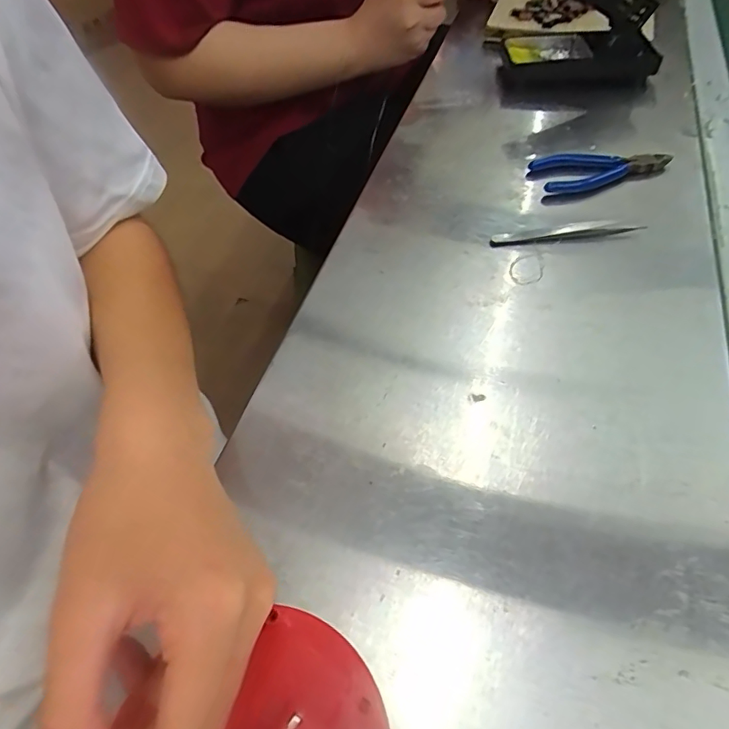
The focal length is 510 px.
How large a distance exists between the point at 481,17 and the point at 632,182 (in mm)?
366

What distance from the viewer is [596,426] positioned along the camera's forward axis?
0.315 m

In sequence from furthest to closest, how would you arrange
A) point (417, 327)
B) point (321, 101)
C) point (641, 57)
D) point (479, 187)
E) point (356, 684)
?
1. point (321, 101)
2. point (641, 57)
3. point (479, 187)
4. point (417, 327)
5. point (356, 684)

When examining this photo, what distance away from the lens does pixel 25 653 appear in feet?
0.922

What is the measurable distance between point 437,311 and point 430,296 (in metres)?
0.016

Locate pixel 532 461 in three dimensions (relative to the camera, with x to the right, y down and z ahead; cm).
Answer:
(10.1, 5.8, 30.6)

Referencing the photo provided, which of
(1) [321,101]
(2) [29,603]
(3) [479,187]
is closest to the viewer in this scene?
(2) [29,603]

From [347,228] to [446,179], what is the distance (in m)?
0.116

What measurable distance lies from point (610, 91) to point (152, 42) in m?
0.520

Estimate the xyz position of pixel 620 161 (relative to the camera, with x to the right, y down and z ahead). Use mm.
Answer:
(234, -186, 467)

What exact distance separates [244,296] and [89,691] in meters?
1.234

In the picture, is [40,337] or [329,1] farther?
[329,1]

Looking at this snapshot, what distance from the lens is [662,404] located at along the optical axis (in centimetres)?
32.0

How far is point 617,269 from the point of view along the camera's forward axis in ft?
1.326

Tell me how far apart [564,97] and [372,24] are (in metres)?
0.244

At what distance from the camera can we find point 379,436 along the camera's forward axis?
1.055 feet

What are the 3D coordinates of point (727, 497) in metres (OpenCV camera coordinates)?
(0.201, 0.074, 0.283)

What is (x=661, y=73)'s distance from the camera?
0.560m

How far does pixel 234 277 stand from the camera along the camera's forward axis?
53.02 inches

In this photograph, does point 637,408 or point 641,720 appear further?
point 641,720

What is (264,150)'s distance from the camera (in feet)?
2.421

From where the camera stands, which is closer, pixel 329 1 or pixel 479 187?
pixel 479 187

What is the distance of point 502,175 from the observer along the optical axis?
0.491 metres
